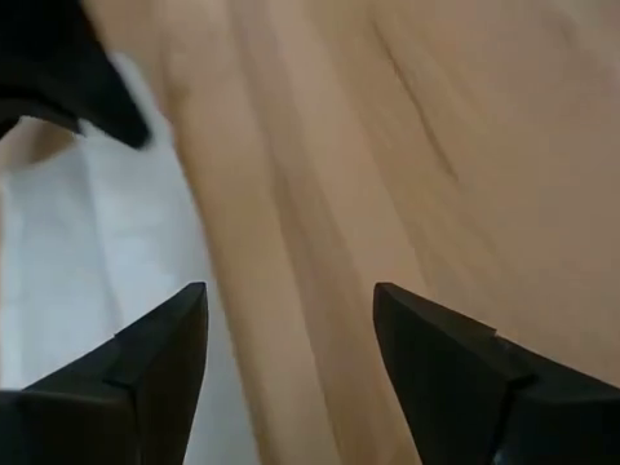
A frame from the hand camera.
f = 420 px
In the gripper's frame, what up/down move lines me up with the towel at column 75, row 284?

4.3 centimetres down

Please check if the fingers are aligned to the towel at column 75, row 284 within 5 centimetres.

No

